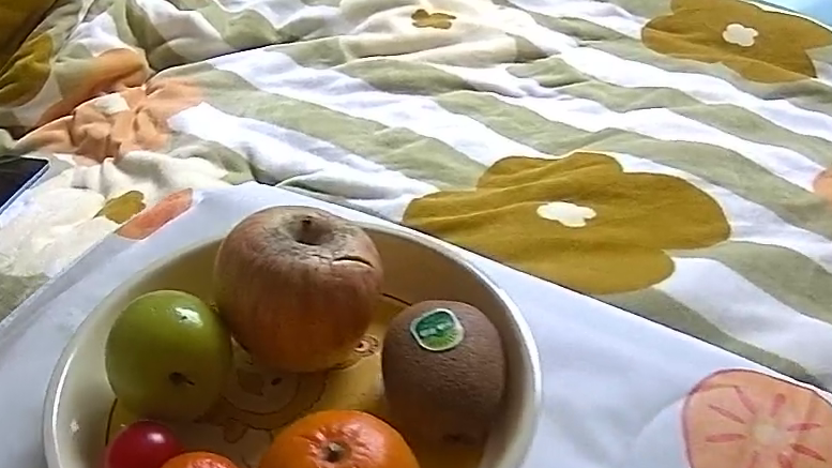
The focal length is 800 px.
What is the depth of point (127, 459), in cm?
29.1
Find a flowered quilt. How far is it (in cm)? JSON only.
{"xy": [823, 204], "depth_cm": 73.1}
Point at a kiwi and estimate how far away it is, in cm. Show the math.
Position in the image: (442, 359)
Edges: (443, 301), (443, 439)
Size in pixels = 439 - 301 = 138 px
Physical size ≈ 5.6 cm
Depth = focal length × physical size / size in pixels = 800 × 5.6 / 138 = 32.5 cm
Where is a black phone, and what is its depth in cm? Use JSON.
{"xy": [2, 180], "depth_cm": 85.6}
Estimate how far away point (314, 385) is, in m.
0.35
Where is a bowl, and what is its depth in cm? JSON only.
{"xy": [407, 257], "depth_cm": 36.9}
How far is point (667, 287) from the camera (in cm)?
63.0
